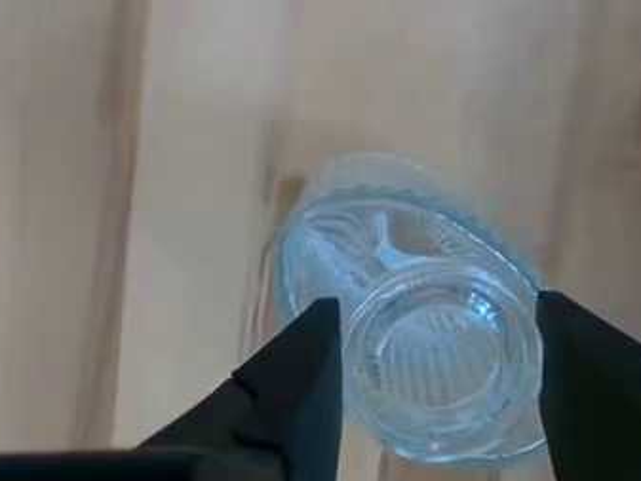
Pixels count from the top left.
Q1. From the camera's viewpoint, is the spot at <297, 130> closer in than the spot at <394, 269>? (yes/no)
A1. No.

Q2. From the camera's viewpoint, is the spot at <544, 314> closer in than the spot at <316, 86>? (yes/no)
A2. Yes.

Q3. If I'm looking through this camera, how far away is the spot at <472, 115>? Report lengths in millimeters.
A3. 178 mm.

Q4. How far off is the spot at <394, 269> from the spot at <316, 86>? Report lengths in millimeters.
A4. 92 mm.

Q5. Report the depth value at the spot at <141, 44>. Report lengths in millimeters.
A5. 183 mm.

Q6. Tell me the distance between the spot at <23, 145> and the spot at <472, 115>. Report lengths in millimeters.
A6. 135 mm.

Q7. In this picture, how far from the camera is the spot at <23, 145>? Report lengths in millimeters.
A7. 193 mm.

